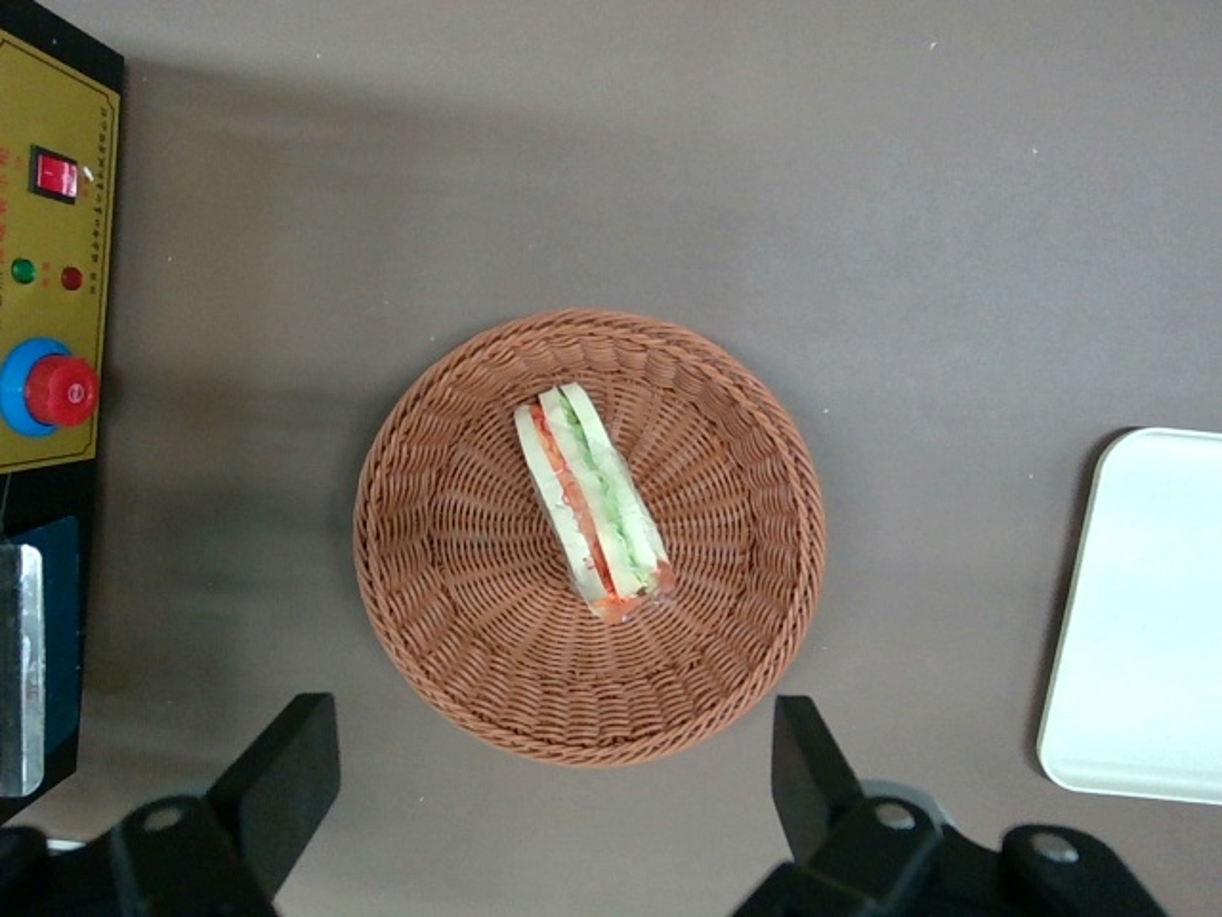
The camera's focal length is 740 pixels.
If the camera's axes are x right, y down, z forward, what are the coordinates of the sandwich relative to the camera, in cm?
-1.7, 1.8, 42.6
